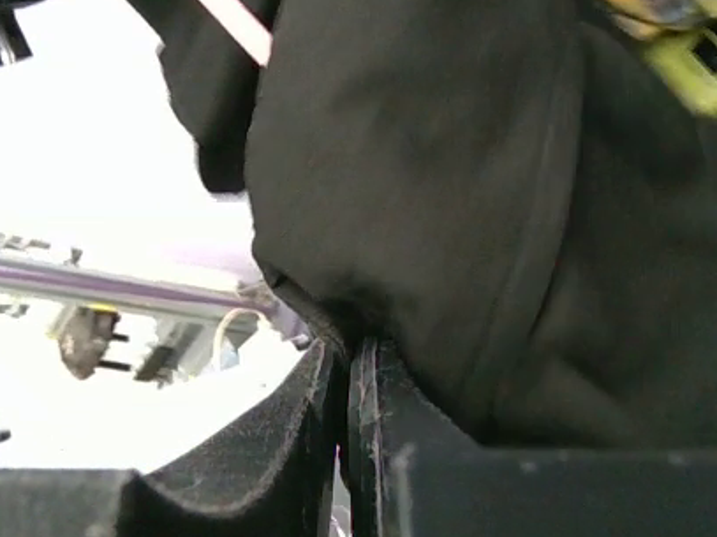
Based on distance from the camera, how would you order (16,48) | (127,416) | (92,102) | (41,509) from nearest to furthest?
(41,509)
(16,48)
(127,416)
(92,102)

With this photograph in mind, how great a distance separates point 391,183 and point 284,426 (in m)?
0.051

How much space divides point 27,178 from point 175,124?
14.7 centimetres

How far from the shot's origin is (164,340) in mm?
1007

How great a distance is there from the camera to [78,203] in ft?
2.265

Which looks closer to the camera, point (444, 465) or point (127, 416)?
point (444, 465)

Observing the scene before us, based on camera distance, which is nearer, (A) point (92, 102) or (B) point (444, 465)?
(B) point (444, 465)

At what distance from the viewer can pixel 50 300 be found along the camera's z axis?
0.711 metres

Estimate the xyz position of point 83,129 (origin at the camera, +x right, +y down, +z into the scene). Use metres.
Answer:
(-0.244, -0.124, 0.625)

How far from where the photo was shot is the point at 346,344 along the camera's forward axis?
138mm

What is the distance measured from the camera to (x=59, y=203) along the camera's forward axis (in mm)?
685

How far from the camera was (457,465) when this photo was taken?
35mm

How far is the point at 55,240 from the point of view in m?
0.722

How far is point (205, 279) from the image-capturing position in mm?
802

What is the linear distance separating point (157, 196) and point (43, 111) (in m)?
0.142

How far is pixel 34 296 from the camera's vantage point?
0.700m

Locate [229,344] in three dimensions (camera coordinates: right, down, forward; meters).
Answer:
(-0.155, 0.092, 0.845)

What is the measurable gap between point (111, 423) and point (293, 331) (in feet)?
1.101

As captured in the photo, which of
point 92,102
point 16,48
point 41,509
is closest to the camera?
point 41,509

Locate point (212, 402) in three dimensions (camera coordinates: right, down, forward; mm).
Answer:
(-88, 81, 423)

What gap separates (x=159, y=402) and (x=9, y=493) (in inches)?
16.14

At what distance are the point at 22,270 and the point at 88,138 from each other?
15.5 cm

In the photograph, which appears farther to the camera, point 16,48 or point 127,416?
point 127,416
